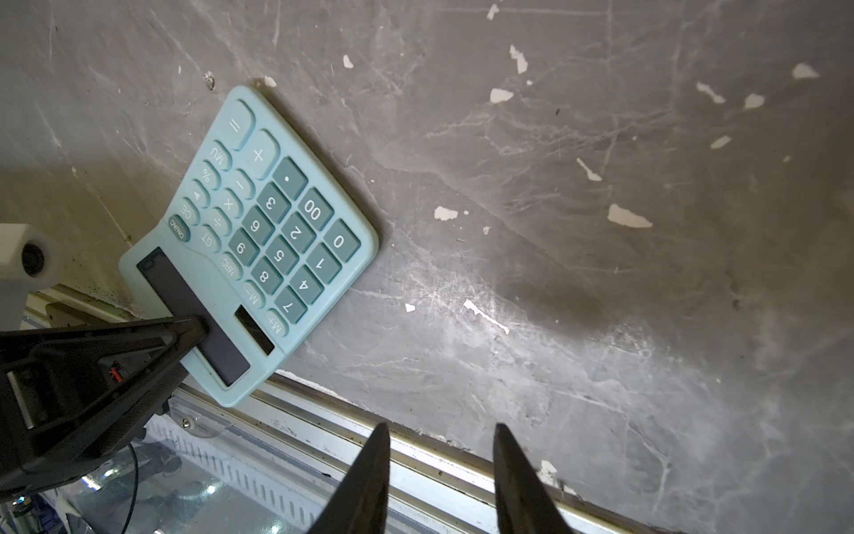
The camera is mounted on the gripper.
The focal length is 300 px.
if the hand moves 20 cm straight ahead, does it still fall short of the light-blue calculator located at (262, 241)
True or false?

false

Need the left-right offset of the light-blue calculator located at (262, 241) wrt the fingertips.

left by 0.103 m

